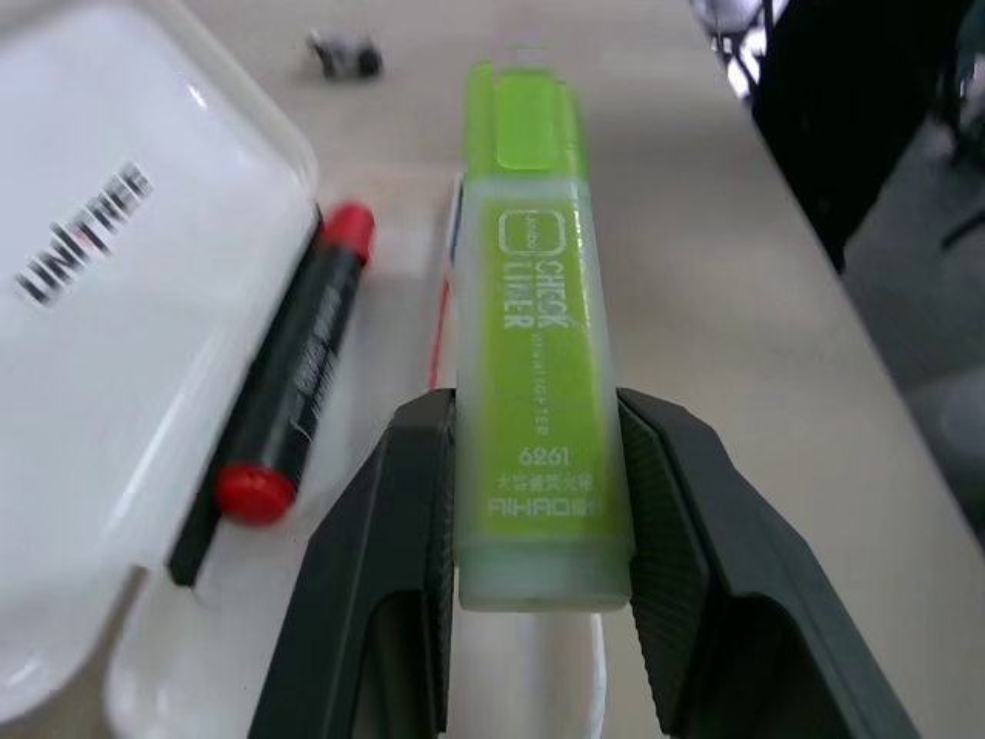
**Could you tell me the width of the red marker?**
about 0.018 metres

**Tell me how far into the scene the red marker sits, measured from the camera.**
about 0.142 metres

